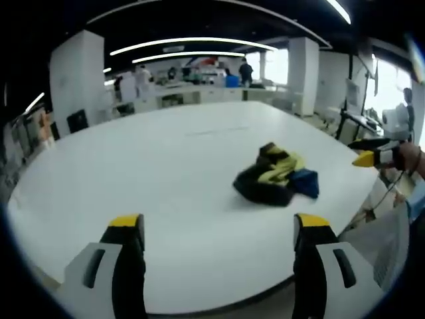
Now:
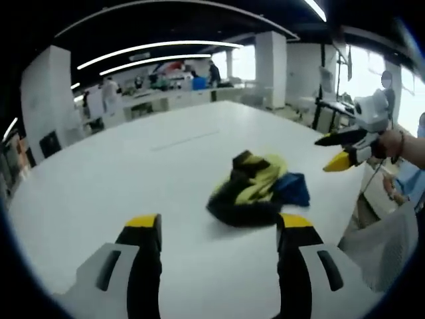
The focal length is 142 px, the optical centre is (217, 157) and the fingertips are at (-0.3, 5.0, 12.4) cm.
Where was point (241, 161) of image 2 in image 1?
[266, 150]
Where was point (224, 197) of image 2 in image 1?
[249, 176]
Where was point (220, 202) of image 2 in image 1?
[245, 179]
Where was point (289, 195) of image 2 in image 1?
[301, 185]
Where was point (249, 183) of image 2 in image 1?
[270, 168]
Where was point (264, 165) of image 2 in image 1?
[284, 156]
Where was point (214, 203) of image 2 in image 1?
[240, 179]
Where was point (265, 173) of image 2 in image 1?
[284, 162]
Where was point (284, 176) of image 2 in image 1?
[300, 170]
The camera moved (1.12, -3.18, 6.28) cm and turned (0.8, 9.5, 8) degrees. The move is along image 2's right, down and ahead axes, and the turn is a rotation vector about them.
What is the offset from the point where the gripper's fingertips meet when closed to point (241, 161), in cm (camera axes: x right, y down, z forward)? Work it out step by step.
In image 1: (266, 150)
Lens distortion: small
With the camera's turn undone = (266, 150) rotated by (-0.8, -9.5, -8) degrees = (240, 147)
Disparity in y = 147 - 161 = -14 px
Pixels from centre = 147 - 157 = -10 px
Depth = (focal length * move down - pixels from centre * move ahead) / disparity = (142 * (-3.18) - (-10) * 6.28) / (-14) = (-451.56 - (-62.8)) / (-14) = -388.76 / (-14) = 27.8 cm
Right of the camera = (x - centre x) * depth / focal length = (241 - 217) * 27.8 / 142 = 4.7 cm
Down from the camera = (y - centre y) * depth / focal length = (161 - 157) * 27.8 / 142 = 0.8 cm
From the fingertips = (right, down, depth) - fingertips = (4.7, 0.8, 27.8) - (-0.3, 5.0, 12.4) = (5.0, -4.2, 15.4) cm
Between the fingers? no
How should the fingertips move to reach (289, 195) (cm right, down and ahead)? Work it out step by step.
In image 1: (301, 185)
Lens distortion: too large to triangulate
Depth by eye ~ 26.0 cm
Right of the camera ~ 14.8 cm
Down from the camera ~ 7.7 cm
From the fingertips = (right, down, depth) - fingertips = (14.8, 7.7, 26.0) - (-0.3, 5.0, 12.4) = (15.1, 2.7, 13.6) cm
Between the fingers? no
